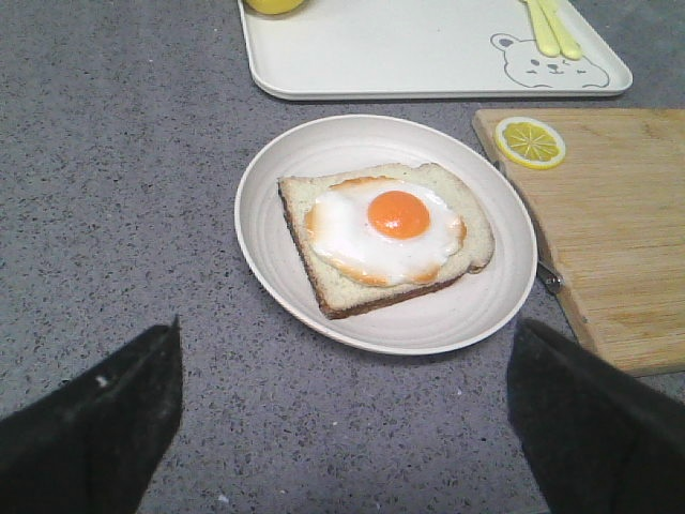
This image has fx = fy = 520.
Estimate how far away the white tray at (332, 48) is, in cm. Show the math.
Real size ~ 37.5 cm
Opposite edges: (247, 49), (611, 49)
Apparent size = 611 - 247 = 364 px
Depth = focal length * real size / apparent size = 520 * 37.5 / 364 = 53.6 cm
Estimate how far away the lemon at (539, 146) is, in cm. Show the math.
Real size ~ 6.0 cm
Opposite edges: (495, 128), (564, 156)
Apparent size = sqrt((564 - 495)**2 + (156 - 128)**2) = 74 px
Depth = focal length * real size / apparent size = 520 * 6.0 / 74 = 42.2 cm
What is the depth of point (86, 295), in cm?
30.3
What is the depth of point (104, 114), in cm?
39.8
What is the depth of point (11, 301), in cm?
29.4
